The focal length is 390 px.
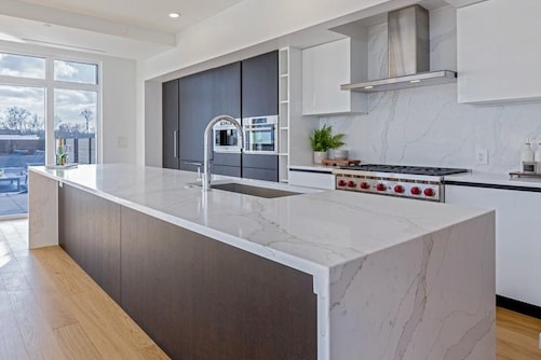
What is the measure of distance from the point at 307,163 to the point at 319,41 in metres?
1.27

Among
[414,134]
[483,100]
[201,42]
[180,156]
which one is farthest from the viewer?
[180,156]

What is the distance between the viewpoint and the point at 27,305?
2.54m

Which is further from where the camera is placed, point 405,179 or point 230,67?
point 230,67

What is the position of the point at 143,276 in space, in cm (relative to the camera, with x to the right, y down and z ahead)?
(-71, 53, 216)

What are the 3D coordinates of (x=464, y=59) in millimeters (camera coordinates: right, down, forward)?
(1443, -900, 2941)

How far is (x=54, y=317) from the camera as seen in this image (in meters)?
2.38

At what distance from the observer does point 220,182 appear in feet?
7.92

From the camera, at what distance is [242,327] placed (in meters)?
1.41

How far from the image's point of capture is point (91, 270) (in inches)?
119

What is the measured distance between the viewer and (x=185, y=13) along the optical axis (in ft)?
14.6

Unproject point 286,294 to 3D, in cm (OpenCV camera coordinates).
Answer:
(5, 35, 120)

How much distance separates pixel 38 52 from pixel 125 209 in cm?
446

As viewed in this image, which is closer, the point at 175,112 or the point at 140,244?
the point at 140,244

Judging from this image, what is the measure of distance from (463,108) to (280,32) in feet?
5.71

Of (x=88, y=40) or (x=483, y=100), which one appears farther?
(x=88, y=40)

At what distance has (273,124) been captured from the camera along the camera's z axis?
167 inches

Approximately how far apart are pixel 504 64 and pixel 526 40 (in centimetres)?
18

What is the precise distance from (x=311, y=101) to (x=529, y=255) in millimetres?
2318

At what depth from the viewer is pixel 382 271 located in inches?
40.4

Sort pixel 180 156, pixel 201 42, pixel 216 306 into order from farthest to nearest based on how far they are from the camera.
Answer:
pixel 180 156 → pixel 201 42 → pixel 216 306

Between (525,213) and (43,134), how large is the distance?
5936mm

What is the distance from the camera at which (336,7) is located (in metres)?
3.12
